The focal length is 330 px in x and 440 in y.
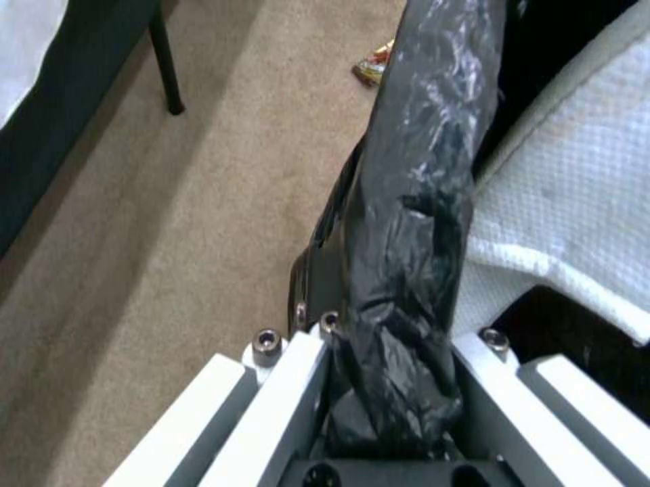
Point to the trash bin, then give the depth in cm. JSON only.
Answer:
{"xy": [406, 203], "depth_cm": 7.8}

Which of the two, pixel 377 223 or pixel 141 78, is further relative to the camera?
pixel 141 78

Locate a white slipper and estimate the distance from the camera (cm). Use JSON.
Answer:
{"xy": [576, 203], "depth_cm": 13.0}

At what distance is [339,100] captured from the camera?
70.9cm

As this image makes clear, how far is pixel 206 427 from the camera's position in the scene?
0.068 meters

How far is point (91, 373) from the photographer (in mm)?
450

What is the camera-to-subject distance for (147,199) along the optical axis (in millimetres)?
550

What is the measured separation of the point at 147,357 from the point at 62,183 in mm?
266

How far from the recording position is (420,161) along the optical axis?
0.081 meters

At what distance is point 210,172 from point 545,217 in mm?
547

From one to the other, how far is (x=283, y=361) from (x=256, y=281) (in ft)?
1.533

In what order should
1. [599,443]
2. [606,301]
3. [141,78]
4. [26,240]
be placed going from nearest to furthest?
[599,443] < [606,301] < [26,240] < [141,78]

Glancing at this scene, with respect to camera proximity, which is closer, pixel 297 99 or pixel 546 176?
pixel 546 176

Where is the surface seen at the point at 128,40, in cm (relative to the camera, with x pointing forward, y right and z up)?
(40.3, -24.2, 18.2)

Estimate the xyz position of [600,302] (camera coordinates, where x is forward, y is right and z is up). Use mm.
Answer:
(133, 111, -19)

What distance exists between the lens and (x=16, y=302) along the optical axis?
46.1 cm

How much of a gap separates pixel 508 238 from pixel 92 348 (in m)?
0.525

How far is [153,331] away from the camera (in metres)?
0.483

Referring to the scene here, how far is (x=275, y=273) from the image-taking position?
0.550 metres
